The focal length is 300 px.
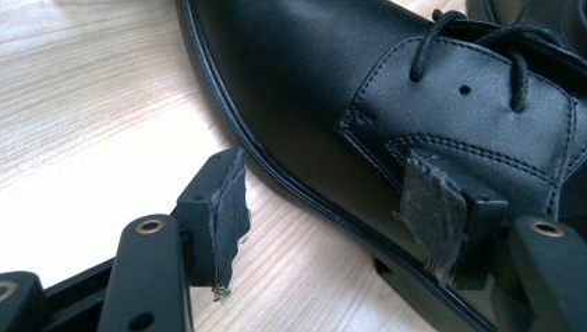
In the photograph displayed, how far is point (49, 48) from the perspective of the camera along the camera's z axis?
0.143 m

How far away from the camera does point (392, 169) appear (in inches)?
3.96

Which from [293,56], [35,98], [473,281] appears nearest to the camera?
[473,281]

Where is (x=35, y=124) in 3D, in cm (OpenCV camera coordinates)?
(-11.2, -1.8, 13.1)

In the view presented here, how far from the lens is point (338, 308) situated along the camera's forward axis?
0.501 ft

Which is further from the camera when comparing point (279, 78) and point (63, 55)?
point (63, 55)

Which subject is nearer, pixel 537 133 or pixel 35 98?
pixel 537 133

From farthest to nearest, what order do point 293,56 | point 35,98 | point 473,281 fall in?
point 35,98
point 293,56
point 473,281

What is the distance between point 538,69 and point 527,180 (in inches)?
1.37

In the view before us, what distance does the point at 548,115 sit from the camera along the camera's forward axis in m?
0.086

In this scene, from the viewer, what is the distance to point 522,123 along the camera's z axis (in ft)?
0.289

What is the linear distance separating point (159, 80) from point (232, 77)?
48 millimetres

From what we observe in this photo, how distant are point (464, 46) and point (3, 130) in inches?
7.06

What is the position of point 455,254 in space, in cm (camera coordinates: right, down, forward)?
(4.0, 2.2, 7.5)

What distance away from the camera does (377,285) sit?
0.164m

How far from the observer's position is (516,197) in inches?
3.40

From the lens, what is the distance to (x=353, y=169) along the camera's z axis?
113 mm

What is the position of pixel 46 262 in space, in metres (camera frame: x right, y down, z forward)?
(-0.097, 0.038, 0.118)

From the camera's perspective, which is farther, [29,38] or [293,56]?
[29,38]

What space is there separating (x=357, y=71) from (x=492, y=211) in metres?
0.059

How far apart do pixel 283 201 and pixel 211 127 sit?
5.4 centimetres

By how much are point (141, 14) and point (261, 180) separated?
0.113 meters

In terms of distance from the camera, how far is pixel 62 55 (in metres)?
0.144
